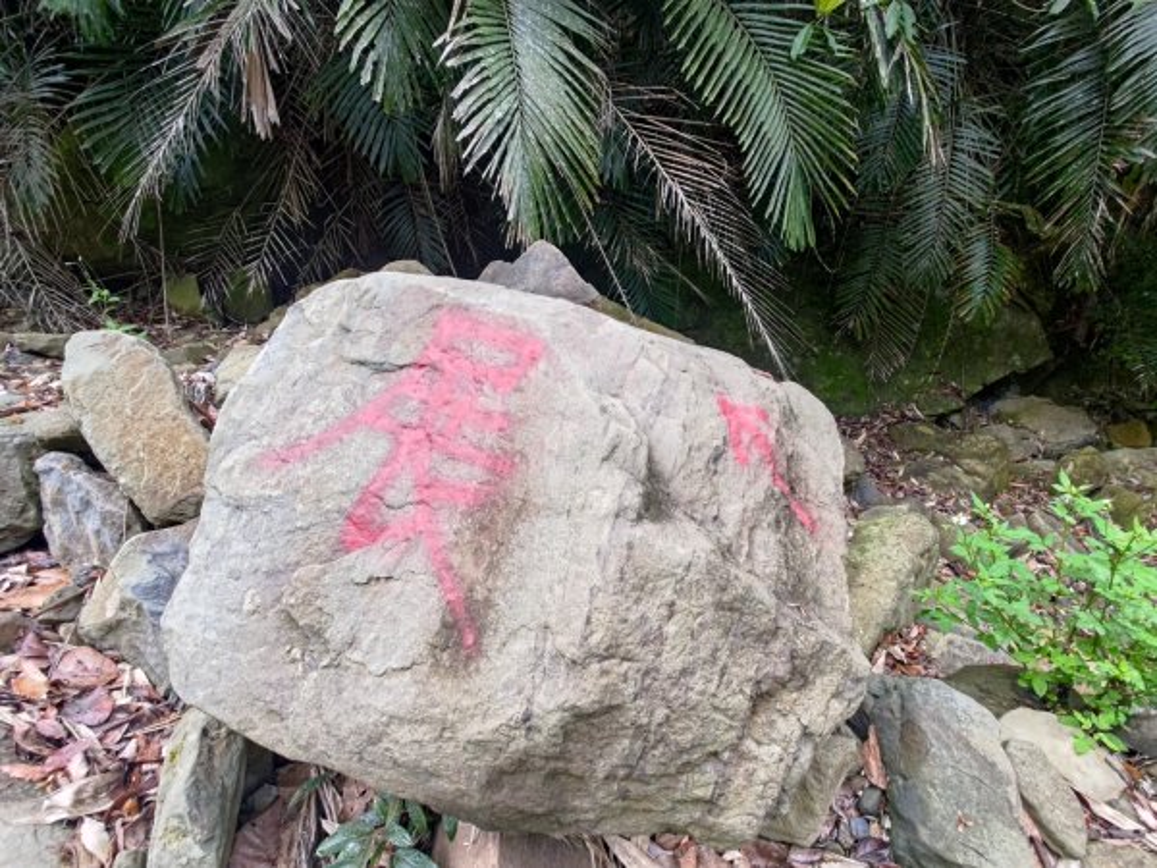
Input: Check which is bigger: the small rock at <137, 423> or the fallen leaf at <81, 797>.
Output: the small rock
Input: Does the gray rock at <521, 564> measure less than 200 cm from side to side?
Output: yes
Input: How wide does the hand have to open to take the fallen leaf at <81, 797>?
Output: It measures about 5 cm.
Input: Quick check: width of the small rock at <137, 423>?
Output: 17 cm or so.
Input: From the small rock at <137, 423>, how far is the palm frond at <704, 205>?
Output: 130 cm or so.
